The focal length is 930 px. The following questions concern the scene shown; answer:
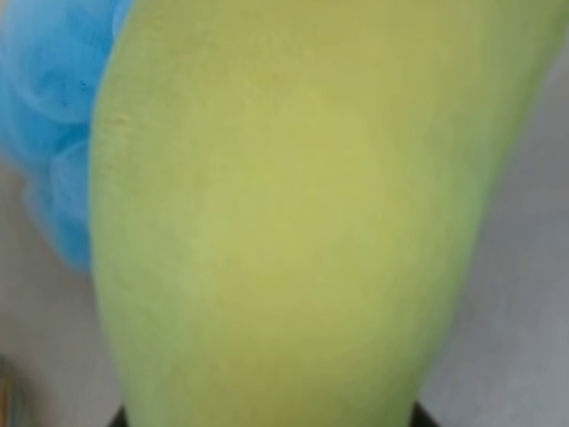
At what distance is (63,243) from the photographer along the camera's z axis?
1.012 feet

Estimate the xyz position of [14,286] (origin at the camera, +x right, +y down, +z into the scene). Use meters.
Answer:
(-0.114, 0.031, 0.388)

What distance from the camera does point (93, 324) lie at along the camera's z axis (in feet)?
1.262

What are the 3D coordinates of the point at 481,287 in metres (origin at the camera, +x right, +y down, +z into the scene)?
(0.075, 0.028, 0.360)

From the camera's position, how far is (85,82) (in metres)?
0.286

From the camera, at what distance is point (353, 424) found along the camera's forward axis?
9.5 centimetres

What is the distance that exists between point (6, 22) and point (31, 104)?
0.093 ft

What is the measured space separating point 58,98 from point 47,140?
15 mm

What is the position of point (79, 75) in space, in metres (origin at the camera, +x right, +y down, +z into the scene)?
(-0.064, -0.043, 0.285)

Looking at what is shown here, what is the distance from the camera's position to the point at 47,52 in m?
0.286

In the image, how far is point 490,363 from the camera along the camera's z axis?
0.360 meters

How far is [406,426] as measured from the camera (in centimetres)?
9.8

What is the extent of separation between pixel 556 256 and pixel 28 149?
0.197 meters

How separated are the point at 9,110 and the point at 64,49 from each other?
0.029 meters

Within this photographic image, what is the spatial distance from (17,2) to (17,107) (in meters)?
0.034

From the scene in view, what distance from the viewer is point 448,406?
96 millimetres

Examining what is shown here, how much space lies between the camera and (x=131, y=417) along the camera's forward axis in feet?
0.309
